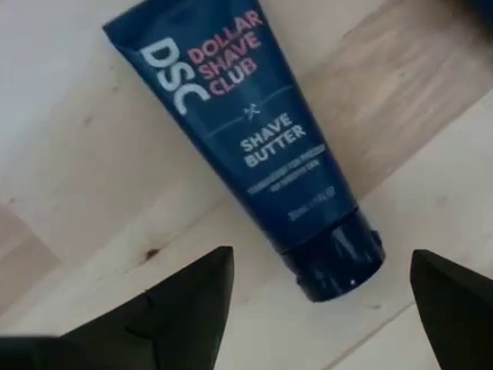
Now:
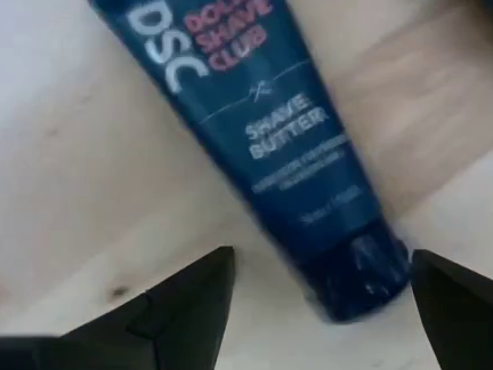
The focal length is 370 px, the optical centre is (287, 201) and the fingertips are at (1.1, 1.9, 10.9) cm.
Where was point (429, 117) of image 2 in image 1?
[407, 86]
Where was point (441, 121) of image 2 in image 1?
[417, 89]
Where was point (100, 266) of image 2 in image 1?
[133, 233]
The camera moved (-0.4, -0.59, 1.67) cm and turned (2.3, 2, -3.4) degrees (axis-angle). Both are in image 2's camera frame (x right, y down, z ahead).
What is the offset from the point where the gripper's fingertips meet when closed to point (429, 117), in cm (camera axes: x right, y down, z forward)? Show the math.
In image 1: (407, 86)
Lens distortion: small
Corrected for the turn = (407, 86) rotated by (-2.3, -2, 3.4) degrees = (398, 110)
Shift in x = 398 - 429 = -31 px
Pixels from centre = 398 - 287 = 111 px
Depth = (focal length * move right - pixels from centre * move ahead) / shift = (370 * (-0.4) - 111 * 1.67) / (-31) = (-148 - 185.37) / (-31) = -333.37 / (-31) = 10.8 cm
Right of the camera = (x - centre x) * depth / focal length = (429 - 287) * 10.8 / 370 = 4.1 cm
Down from the camera = (y - centre y) * depth / focal length = (117 - 201) * 10.8 / 370 = -2.5 cm
From the fingertips = (right, down, depth) - fingertips = (4.1, -2.5, 10.8) - (1.1, 1.9, 10.9) = (3.0, -4.4, -0.1) cm
Would the fingertips close on that exact spot? no
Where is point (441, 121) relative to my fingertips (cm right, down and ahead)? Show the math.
In image 1: (417, 89)
Lens distortion: small
Corrected for the turn = (417, 89) rotated by (-2.3, -2, 3.4) degrees = (407, 114)
Shift in x = 407 - 441 = -34 px
Pixels from centre = 407 - 287 = 120 px
Depth = (focal length * move right - pixels from centre * move ahead) / shift = (370 * (-0.4) - 120 * 1.67) / (-34) = (-148 - 200.4) / (-34) = -348.4 / (-34) = 10.2 cm
Right of the camera = (x - centre x) * depth / focal length = (441 - 287) * 10.2 / 370 = 4.2 cm
Down from the camera = (y - centre y) * depth / focal length = (121 - 201) * 10.2 / 370 = -2.2 cm
From the fingertips = (right, down, depth) - fingertips = (4.2, -2.2, 10.2) - (1.1, 1.9, 10.9) = (3.1, -4.1, -0.7) cm
Would the fingertips close on that exact spot? no
